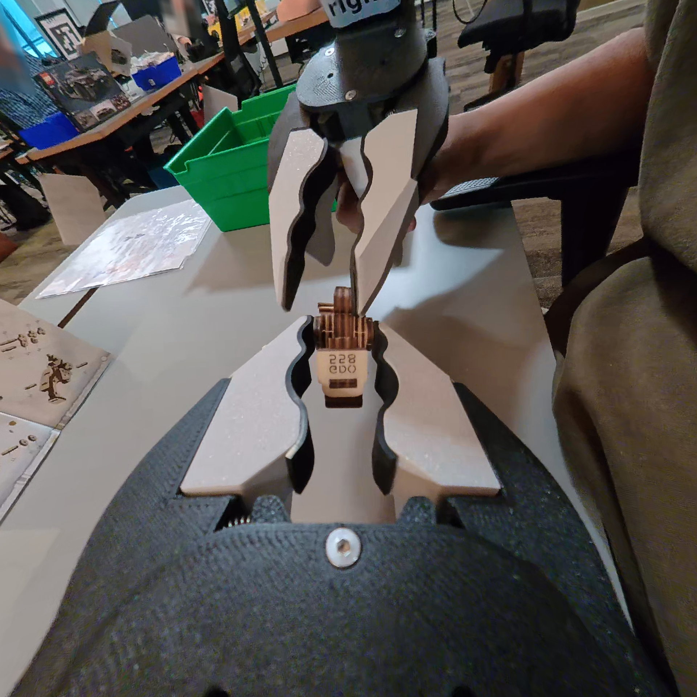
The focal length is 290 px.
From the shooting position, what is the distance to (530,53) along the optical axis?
7.925 ft

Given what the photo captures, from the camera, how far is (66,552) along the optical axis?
21.5 centimetres

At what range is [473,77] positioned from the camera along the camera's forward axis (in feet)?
8.245

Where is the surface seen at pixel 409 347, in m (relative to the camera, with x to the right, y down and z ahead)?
(0.023, 0.000, 0.110)

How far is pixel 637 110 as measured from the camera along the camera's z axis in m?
0.230

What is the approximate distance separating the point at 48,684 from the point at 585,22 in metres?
4.304

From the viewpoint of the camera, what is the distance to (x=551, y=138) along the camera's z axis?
249 millimetres

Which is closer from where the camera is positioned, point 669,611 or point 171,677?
point 171,677

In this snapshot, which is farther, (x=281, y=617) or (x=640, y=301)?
(x=640, y=301)

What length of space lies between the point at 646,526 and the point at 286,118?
256mm

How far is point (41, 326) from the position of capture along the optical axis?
11.40 inches

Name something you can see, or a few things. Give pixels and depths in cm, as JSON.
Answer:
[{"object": "green bin", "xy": [226, 177], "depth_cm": 36.8}, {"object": "grey table", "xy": [181, 339], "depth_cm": 32.6}, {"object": "plastic-sleeved sheet", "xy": [132, 245], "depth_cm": 51.0}]

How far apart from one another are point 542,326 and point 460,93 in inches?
122.50

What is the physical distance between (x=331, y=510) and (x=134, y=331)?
328mm

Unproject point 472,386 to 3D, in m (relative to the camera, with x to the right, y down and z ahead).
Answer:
(0.088, 0.027, 0.208)

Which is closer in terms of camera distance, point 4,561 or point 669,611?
point 669,611

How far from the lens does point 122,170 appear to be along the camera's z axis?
7.059 ft

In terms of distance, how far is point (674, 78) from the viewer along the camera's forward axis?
145 mm
